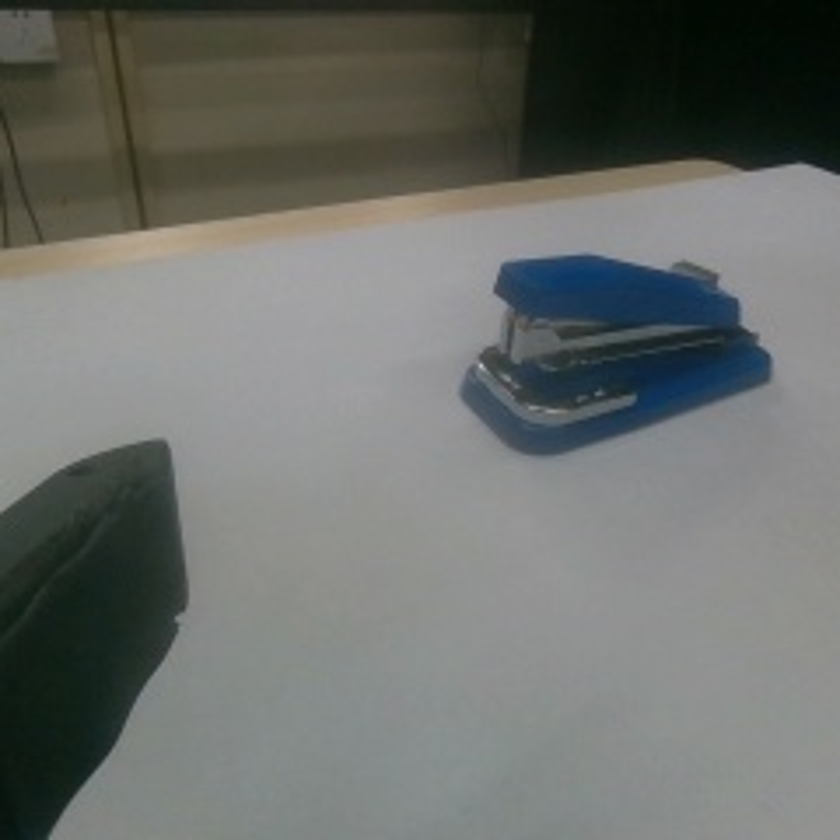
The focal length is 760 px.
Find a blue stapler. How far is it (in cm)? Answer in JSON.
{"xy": [624, 344], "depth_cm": 29.6}
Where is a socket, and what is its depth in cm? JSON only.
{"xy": [12, 33], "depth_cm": 117.9}
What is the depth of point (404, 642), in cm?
20.3
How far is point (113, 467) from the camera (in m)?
0.081
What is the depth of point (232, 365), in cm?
31.4
